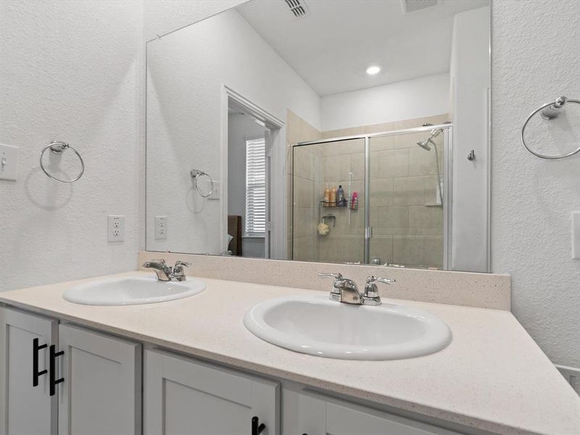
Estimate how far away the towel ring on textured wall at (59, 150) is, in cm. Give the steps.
Opposite edges: (38, 162), (84, 162)
True size ≈ 17.9 cm
Apparent size = 84 − 38 = 46 px
Focal length ≈ 310 px
Depth = focal length × true size ÷ apparent size = 310 × 17.9 ÷ 46 = 120.6 cm
